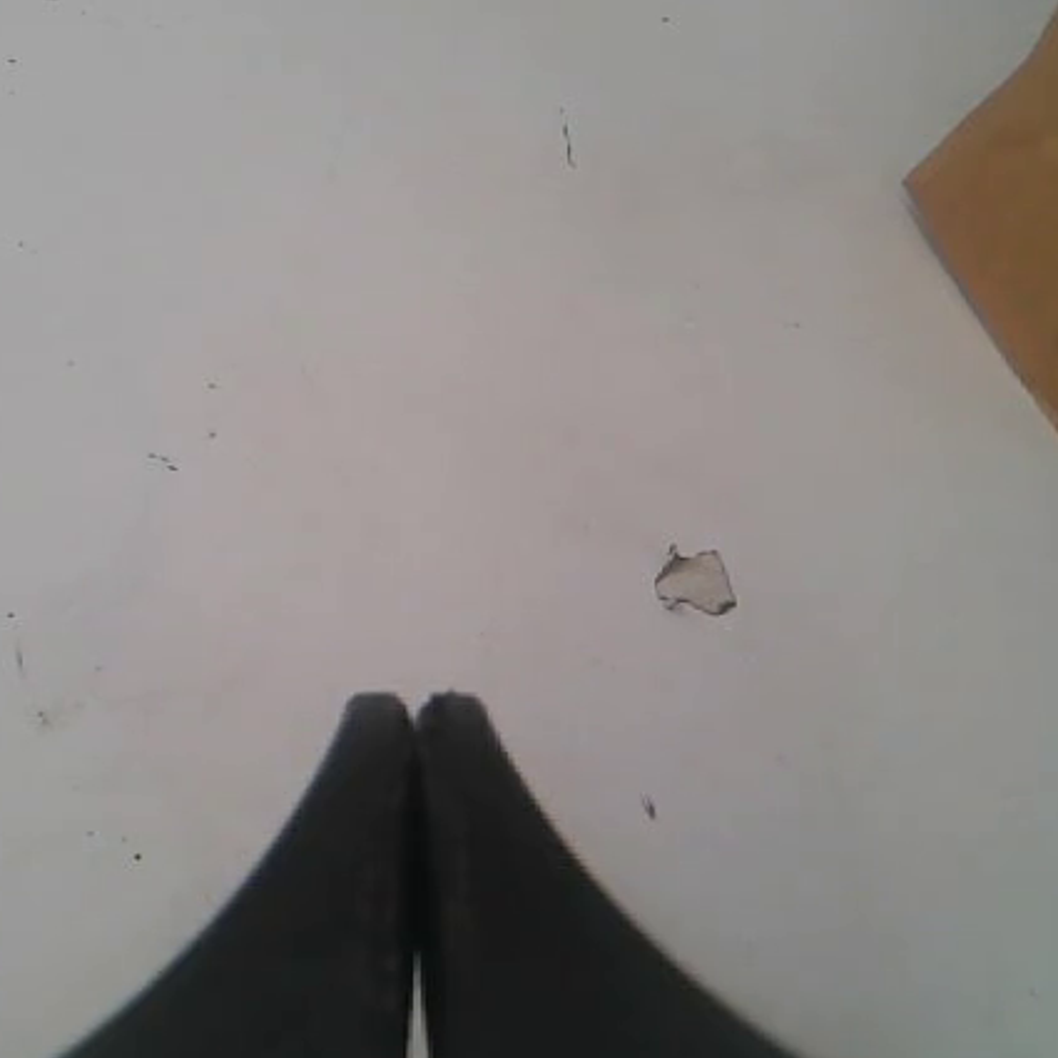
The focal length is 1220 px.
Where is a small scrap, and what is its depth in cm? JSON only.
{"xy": [690, 581], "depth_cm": 31.5}
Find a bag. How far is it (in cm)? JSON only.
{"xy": [1056, 202], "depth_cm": 36.5}
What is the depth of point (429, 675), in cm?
28.3
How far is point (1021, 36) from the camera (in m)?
0.592
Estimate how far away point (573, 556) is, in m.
0.315
